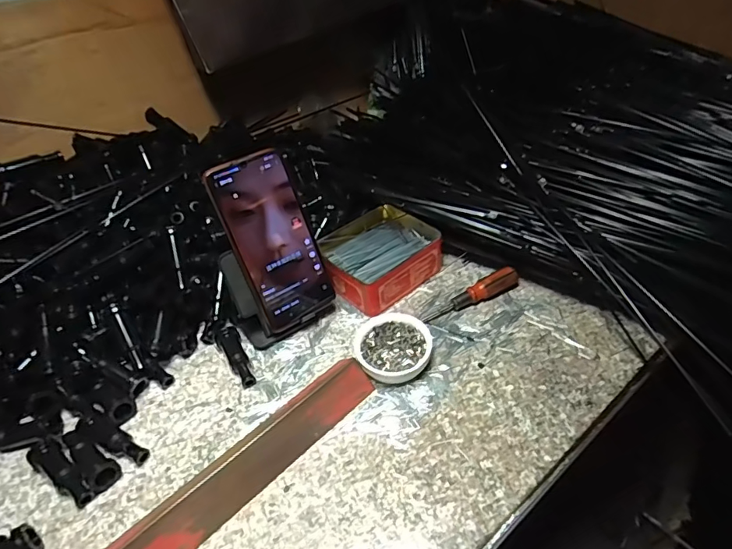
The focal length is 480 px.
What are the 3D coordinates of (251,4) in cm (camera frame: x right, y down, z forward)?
(-12.7, -30.4, 55.5)

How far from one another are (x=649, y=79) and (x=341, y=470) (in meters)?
0.508

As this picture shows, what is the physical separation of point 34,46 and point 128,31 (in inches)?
3.99

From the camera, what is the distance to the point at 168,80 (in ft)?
2.115

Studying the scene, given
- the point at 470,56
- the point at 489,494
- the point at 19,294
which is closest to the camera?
the point at 489,494

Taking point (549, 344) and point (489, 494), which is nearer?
point (489, 494)

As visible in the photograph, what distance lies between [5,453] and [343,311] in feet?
1.066

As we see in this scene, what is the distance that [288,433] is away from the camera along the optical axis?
41.2 cm

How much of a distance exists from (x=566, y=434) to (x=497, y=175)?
10.93 inches

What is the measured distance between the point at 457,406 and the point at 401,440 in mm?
61

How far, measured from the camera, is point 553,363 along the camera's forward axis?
45.6cm

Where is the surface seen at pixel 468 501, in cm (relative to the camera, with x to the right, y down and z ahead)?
(8.0, 17.6, 36.8)

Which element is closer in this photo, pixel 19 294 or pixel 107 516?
pixel 107 516

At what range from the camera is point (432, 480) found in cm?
38.4

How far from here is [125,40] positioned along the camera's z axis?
1.960ft

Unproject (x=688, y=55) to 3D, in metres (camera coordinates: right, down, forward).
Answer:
(0.383, -0.259, 0.546)

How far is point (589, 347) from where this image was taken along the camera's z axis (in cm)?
46.7

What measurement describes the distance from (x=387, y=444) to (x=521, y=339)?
0.176m

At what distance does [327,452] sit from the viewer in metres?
0.412

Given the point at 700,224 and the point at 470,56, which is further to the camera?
the point at 470,56

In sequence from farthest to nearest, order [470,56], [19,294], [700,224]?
[470,56], [19,294], [700,224]

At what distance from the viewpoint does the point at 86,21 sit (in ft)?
1.852

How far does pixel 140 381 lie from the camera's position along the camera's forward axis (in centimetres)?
46.9
